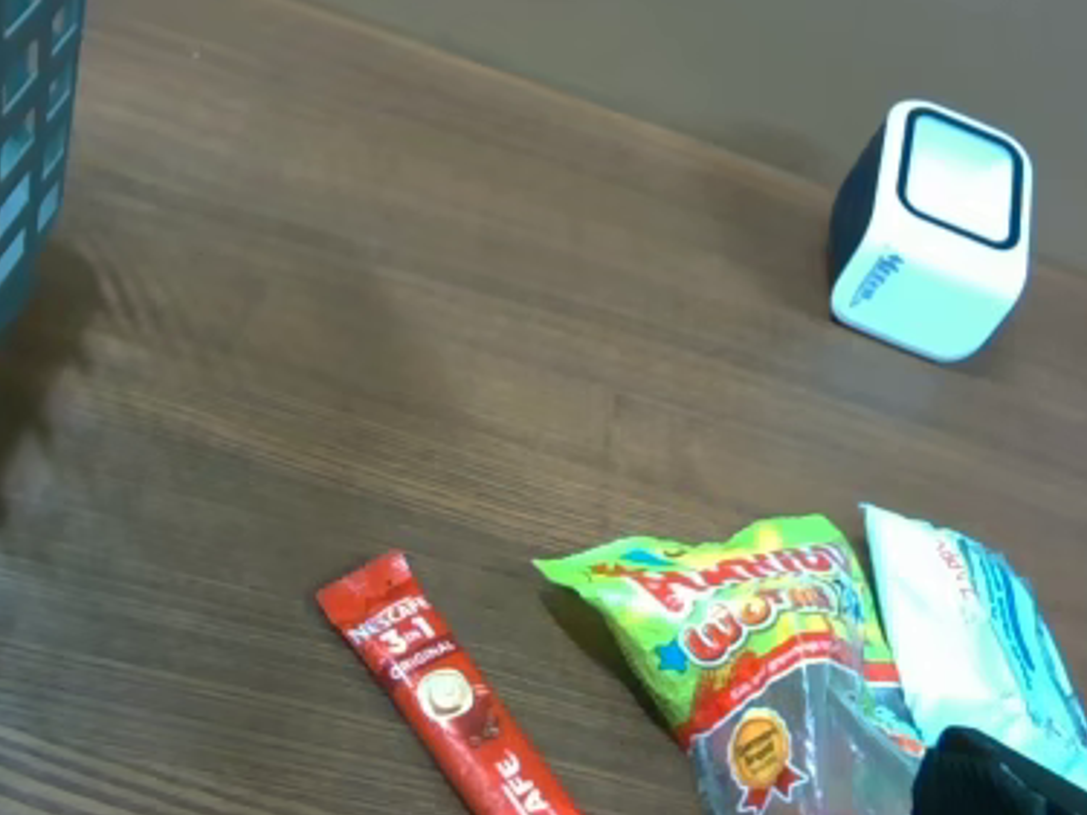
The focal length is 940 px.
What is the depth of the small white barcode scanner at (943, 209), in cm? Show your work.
Real size ≈ 13.5 cm
Opposite edges: (889, 340), (980, 123)
Size in pixels = √((980 − 889)² + (340 − 123)²) = 235 px
Depth = focal length × real size ÷ size in pixels = 940 × 13.5 ÷ 235 = 54.0 cm
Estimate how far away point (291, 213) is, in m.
0.456
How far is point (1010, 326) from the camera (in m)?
0.572
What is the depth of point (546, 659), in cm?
32.9
